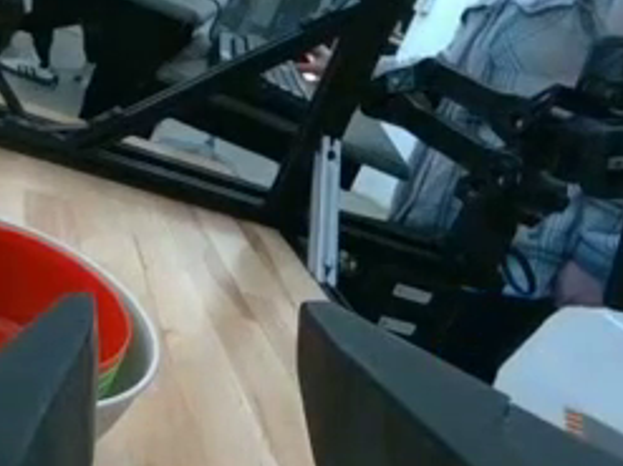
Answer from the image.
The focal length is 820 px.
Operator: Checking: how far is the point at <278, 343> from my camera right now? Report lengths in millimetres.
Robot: 616 mm
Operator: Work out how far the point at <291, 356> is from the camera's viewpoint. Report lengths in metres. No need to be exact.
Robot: 0.60 m
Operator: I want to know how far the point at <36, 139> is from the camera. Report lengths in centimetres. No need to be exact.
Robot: 74 cm
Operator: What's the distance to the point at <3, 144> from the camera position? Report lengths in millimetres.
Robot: 721 mm
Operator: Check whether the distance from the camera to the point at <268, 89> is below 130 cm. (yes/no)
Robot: yes
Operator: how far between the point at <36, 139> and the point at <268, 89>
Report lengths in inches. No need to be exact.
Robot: 11 in
